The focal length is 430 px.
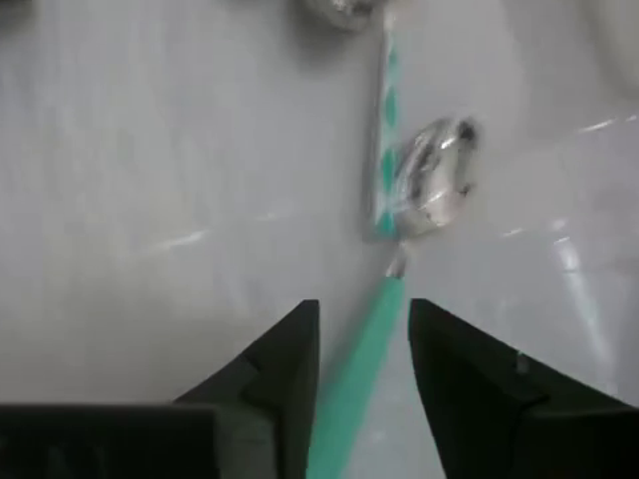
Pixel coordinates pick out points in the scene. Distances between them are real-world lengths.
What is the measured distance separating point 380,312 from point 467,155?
0.300ft

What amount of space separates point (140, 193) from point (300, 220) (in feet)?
0.199

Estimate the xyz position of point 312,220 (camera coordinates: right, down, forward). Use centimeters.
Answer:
(-0.3, -0.8, 17.8)

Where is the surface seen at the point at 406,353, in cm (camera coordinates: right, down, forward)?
(3.7, 4.9, 18.5)

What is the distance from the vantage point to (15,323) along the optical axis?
132mm

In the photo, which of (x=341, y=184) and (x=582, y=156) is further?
(x=582, y=156)

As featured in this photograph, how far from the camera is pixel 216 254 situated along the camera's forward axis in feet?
0.526

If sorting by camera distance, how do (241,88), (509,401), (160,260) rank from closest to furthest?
1. (509,401)
2. (160,260)
3. (241,88)

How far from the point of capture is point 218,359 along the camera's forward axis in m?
0.154

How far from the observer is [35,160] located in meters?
0.142

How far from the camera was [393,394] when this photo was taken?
0.179 meters

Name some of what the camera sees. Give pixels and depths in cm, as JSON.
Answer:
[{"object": "mint-green spoon", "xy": [353, 366], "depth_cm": 16.0}]

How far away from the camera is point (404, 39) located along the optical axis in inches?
8.52

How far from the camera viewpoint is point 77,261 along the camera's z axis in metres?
0.142

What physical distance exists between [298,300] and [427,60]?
5.53 inches

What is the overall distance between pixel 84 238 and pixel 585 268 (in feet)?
0.812

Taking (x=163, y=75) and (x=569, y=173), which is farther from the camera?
(x=569, y=173)

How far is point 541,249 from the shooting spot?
0.229m
